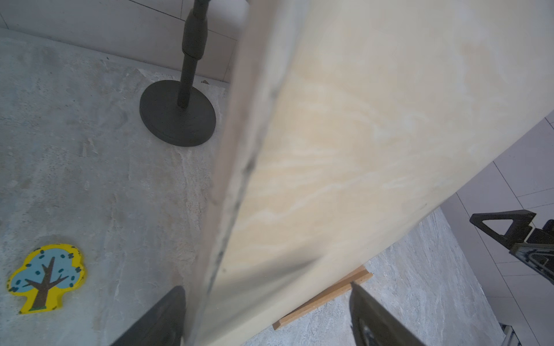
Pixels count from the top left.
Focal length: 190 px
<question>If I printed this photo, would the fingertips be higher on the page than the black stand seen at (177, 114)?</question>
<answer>No.</answer>
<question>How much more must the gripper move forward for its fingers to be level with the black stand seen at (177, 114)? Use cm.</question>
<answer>Close to 25 cm.</answer>
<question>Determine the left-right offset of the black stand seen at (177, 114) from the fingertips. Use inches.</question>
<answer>6 in to the left to line up with the black stand seen at (177, 114).</answer>
